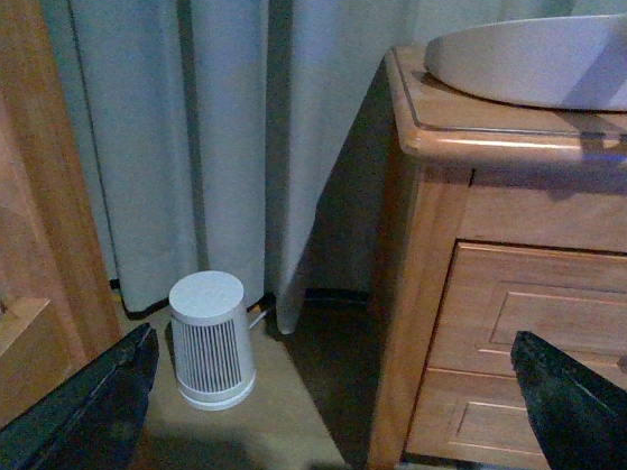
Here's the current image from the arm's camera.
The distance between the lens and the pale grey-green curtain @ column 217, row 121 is 657 millimetres.
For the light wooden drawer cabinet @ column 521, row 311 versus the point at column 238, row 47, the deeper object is the point at column 238, row 47.
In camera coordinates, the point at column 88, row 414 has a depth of 71 millimetres.
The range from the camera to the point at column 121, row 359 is 82 millimetres.
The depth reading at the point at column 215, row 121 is 658 millimetres.
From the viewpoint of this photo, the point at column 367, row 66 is 678 millimetres away.
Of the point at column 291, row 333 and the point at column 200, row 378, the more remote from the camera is the point at column 291, row 333.
